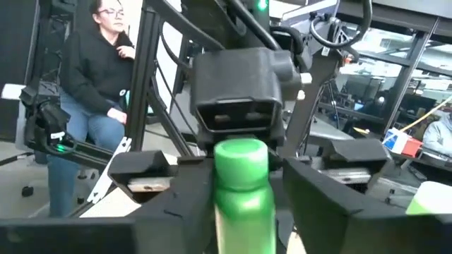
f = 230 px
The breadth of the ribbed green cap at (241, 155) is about 22 millimeters.
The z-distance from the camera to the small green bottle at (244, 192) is 94 millimeters.
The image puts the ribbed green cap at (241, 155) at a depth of 91 millimeters.
